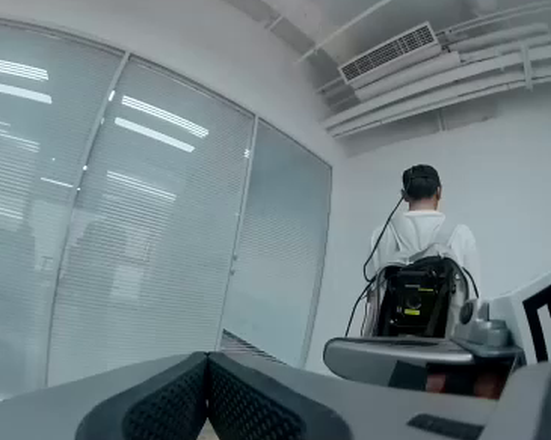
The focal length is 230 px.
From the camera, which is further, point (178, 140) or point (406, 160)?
point (406, 160)

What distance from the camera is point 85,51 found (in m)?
0.99

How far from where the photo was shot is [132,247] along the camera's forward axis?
114.8 cm

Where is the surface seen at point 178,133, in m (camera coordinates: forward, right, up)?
(1.433, -0.632, 0.617)

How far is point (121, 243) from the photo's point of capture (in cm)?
110.5

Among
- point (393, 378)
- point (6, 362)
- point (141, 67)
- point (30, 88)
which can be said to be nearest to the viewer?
point (393, 378)

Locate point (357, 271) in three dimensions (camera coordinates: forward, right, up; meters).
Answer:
(2.359, 0.848, -0.515)

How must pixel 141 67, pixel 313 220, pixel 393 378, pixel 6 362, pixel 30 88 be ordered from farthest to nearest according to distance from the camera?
1. pixel 313 220
2. pixel 141 67
3. pixel 30 88
4. pixel 6 362
5. pixel 393 378

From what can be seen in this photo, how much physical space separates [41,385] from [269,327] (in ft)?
5.66

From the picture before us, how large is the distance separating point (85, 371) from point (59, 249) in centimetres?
76.6

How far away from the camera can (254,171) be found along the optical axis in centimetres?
186.7

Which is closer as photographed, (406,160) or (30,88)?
(30,88)

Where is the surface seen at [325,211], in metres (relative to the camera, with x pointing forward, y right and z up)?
(2.511, 0.530, 0.090)

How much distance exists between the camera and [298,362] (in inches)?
82.26

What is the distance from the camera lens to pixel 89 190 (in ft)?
3.28

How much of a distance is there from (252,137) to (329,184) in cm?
111.3

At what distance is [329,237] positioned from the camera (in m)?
2.51

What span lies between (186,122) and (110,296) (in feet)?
4.19

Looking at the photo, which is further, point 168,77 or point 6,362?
point 168,77

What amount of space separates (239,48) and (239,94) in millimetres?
548

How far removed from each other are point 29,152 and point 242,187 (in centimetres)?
144.9

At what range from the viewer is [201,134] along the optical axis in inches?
61.41

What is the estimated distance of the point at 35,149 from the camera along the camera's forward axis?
78.3cm
